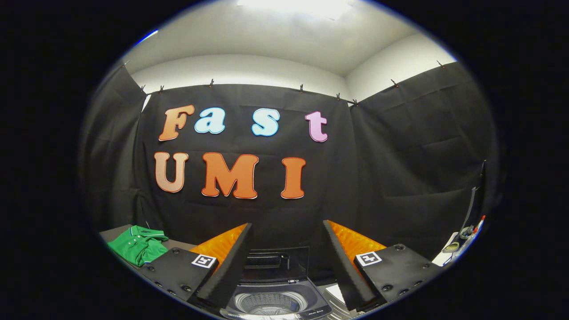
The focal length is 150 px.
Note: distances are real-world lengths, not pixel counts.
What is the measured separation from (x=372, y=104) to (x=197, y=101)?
5.283 feet

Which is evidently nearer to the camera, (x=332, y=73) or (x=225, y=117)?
(x=225, y=117)

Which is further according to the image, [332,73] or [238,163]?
[332,73]

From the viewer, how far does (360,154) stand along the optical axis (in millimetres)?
1149

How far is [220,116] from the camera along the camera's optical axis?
0.955 meters

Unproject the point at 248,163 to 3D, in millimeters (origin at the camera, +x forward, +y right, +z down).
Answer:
(928, -260, -18)

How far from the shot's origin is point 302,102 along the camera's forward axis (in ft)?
3.804

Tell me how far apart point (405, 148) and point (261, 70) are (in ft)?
7.221

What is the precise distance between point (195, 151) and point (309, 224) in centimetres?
99.7

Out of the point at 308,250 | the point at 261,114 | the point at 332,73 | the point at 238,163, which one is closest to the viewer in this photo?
the point at 308,250

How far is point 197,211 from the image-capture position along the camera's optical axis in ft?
2.648

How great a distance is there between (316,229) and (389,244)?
23.55 inches

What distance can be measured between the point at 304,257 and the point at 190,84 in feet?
5.801

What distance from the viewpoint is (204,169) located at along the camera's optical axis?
0.856 metres

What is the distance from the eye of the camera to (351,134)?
1.206 metres

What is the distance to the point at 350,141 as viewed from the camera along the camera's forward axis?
3.884 feet

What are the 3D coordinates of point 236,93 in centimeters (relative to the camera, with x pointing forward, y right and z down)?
(103.0, -43.7, -70.2)

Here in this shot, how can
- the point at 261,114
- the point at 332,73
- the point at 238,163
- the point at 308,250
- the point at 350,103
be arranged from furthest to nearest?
the point at 332,73, the point at 350,103, the point at 261,114, the point at 238,163, the point at 308,250

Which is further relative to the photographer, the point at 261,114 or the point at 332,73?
the point at 332,73

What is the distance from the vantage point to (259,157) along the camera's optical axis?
953 millimetres

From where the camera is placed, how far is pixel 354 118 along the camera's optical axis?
1.288 m

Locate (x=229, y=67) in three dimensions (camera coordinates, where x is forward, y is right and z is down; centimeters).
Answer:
(161.7, -91.2, -176.9)

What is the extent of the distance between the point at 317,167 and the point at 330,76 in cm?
223.2
